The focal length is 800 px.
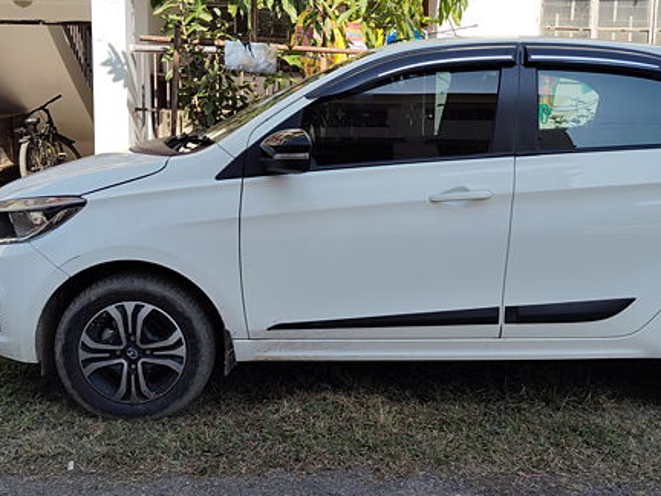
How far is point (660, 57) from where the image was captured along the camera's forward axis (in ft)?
11.8

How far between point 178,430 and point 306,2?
3.18 metres

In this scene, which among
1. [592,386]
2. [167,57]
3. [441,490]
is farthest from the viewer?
[167,57]

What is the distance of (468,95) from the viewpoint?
358cm

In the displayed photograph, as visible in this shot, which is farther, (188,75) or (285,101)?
(188,75)

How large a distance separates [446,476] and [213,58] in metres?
3.77

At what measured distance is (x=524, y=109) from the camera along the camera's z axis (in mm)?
3517

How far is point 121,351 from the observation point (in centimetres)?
367

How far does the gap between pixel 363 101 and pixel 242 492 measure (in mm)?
1735

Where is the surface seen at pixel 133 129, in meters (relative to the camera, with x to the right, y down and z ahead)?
(-2.00, -1.21, 8.26)

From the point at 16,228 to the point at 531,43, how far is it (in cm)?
249

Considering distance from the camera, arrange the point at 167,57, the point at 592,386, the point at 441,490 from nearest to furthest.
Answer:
the point at 441,490
the point at 592,386
the point at 167,57

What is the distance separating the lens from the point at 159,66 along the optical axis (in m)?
8.87

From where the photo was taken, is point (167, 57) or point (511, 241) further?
point (167, 57)

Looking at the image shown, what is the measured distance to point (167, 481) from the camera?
3.31 meters

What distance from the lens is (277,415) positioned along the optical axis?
3805mm

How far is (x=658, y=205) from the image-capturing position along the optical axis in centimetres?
343

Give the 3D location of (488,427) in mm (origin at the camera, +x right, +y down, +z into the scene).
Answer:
(722, 816, 3656)

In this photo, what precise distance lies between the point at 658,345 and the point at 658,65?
129 centimetres

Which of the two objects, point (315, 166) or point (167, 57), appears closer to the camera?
point (315, 166)

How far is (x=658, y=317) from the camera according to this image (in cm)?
355

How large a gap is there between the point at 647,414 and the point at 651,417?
0.11 feet

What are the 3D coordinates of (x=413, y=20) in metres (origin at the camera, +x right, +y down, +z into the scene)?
(0.63, -1.72, 5.95)
